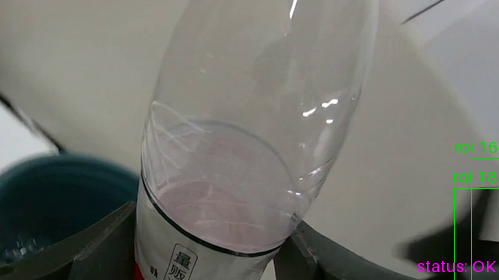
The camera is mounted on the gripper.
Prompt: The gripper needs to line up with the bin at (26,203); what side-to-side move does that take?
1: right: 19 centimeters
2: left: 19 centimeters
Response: 2

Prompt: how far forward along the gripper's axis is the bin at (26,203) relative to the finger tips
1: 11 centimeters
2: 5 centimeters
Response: 1

